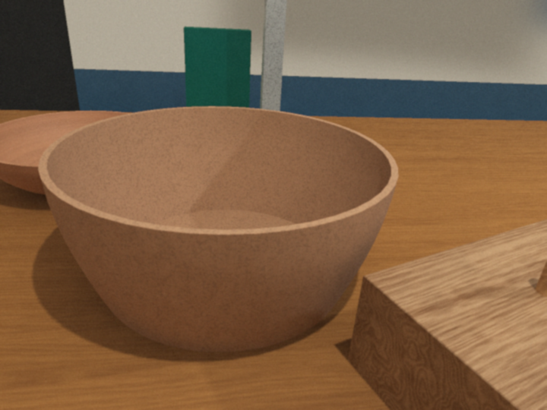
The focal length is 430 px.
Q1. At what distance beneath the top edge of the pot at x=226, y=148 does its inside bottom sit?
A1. 10.0 centimetres.

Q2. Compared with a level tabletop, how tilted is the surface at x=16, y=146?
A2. 51 degrees.

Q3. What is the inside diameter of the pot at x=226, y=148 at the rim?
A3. 23.6 centimetres.

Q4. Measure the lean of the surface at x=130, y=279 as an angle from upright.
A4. 12 degrees.

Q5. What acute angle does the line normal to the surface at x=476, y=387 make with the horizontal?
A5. 0 degrees.

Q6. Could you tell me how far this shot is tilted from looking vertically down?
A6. 63 degrees.

